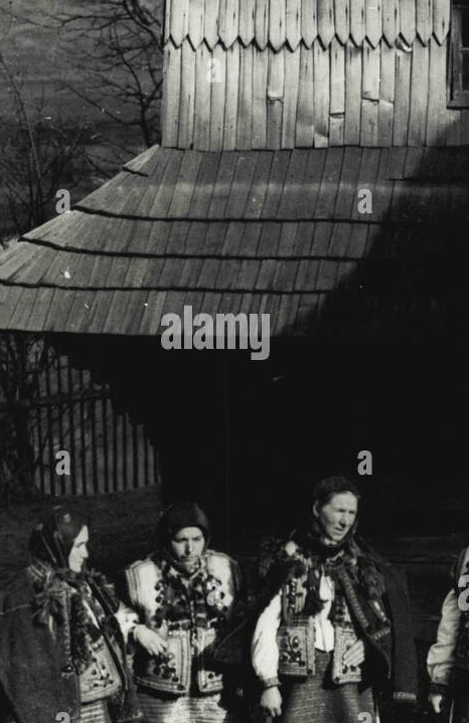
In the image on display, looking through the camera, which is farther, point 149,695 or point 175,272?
point 175,272

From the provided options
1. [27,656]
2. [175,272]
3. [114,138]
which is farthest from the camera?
[114,138]

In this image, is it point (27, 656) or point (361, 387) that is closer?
point (27, 656)

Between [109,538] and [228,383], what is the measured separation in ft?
20.0

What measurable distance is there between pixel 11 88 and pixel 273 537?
13116 mm

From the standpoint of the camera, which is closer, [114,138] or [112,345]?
[112,345]

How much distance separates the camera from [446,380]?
8992mm

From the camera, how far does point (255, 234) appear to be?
29.1ft

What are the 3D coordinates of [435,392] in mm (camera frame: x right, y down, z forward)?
(1203, 187, 9069)

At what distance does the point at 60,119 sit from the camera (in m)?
24.7

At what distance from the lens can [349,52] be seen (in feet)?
31.7

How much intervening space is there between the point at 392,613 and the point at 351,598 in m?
0.19

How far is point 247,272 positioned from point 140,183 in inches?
47.1

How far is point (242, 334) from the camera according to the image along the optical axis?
8488 mm

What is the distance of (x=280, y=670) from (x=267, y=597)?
0.30 m

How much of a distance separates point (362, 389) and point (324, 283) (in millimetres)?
891

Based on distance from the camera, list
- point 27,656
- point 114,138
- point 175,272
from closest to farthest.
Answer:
point 27,656 < point 175,272 < point 114,138

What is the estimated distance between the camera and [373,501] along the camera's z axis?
938 cm

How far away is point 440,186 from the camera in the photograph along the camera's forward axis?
9.15m

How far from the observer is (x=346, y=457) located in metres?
9.32

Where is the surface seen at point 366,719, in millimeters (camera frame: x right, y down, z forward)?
(545, 1475, 6208)

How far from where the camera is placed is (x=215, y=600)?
20.4ft

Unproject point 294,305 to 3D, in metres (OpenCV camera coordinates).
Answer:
(0.34, -0.32, 8.49)
